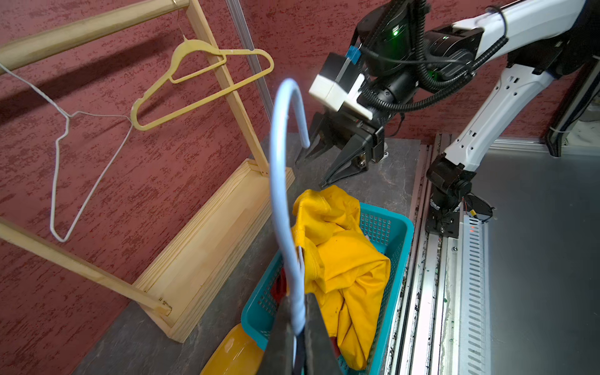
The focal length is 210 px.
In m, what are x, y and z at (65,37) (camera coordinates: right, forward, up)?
(-0.377, 0.341, 0.226)

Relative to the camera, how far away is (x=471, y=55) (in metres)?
0.273

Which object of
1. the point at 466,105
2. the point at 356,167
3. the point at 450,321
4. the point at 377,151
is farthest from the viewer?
the point at 466,105

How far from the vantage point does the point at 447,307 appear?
0.438 meters

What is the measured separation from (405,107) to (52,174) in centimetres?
72.7

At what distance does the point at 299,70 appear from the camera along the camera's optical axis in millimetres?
863

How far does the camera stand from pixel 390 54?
0.261 metres

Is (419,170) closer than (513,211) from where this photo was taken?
No

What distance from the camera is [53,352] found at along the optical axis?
1.724ft

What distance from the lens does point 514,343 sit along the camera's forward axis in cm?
37.9

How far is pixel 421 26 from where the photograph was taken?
0.258m

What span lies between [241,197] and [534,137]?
3.251 ft

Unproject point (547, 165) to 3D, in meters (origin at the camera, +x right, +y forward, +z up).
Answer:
(0.703, 0.591, 0.055)

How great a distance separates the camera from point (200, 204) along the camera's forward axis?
0.820m

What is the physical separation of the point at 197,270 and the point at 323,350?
0.690 meters

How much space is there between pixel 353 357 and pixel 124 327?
633mm

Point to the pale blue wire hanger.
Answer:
[279,182]

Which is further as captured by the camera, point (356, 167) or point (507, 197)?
point (507, 197)
